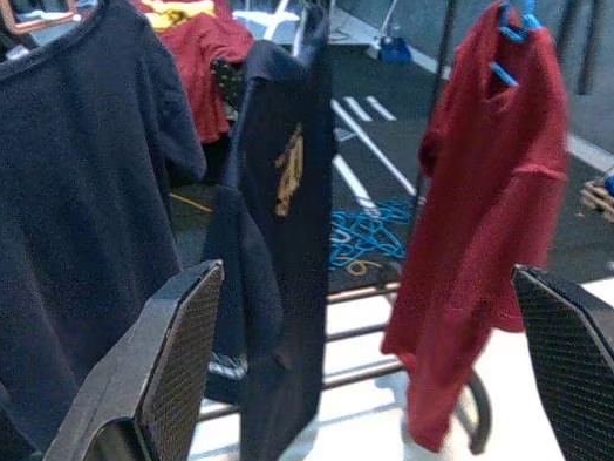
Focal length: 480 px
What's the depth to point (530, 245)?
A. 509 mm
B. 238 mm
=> A.
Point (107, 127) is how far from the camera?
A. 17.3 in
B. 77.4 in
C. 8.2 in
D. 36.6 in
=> A.
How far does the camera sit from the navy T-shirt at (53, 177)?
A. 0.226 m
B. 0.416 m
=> B.
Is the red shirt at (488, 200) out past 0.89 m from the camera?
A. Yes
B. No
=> B.
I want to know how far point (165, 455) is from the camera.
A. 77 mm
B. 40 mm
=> A.
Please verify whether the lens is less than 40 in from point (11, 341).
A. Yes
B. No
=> A.
